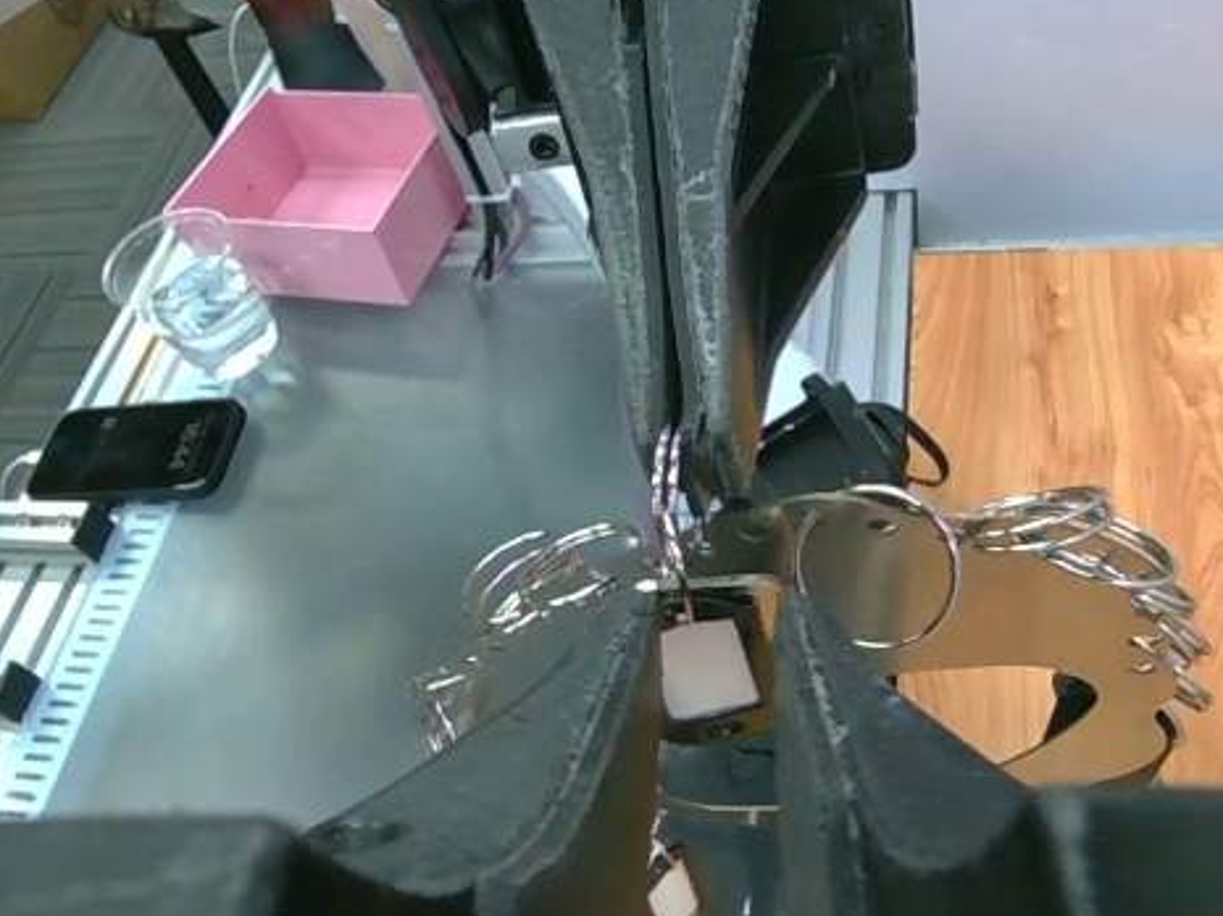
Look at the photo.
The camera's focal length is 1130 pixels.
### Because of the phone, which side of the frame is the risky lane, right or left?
Left

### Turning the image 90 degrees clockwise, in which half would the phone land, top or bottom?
Top

